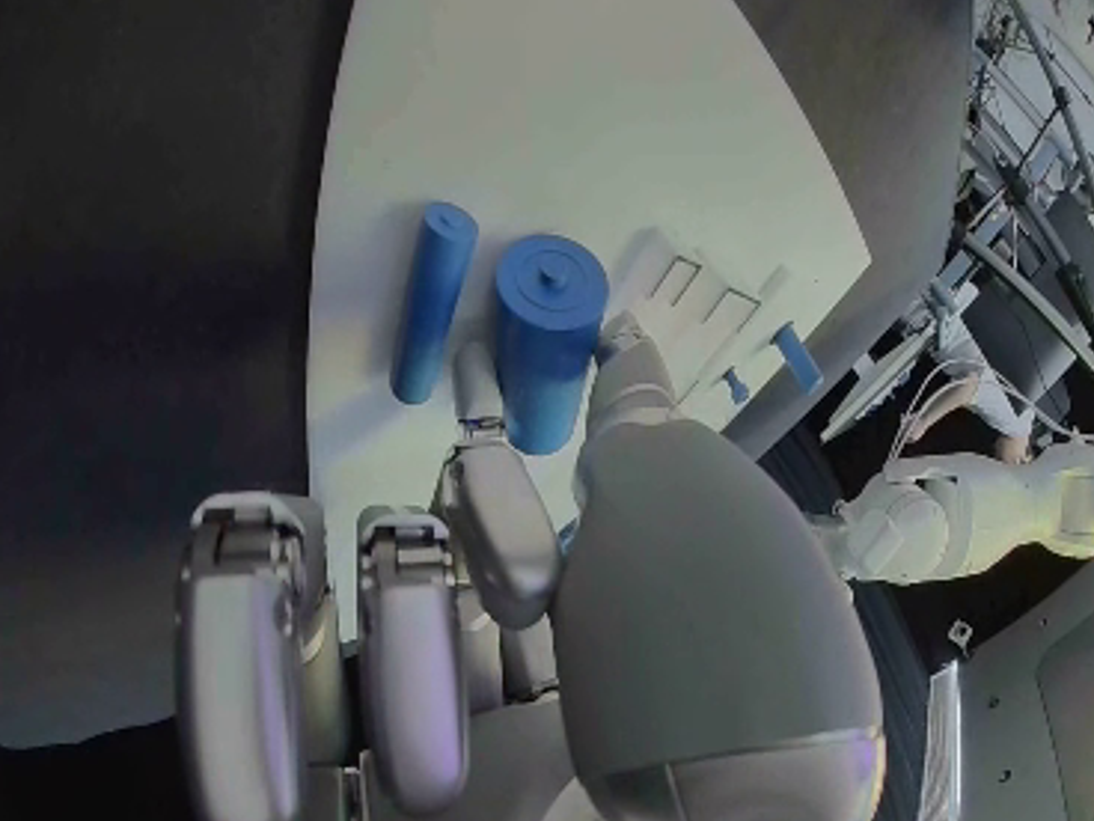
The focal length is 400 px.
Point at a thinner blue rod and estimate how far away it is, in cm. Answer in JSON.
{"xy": [429, 298], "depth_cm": 9.7}
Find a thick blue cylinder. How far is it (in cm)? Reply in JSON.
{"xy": [548, 340], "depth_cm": 10.5}
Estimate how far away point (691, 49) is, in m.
0.087
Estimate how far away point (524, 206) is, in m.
0.105
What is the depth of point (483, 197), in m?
0.097
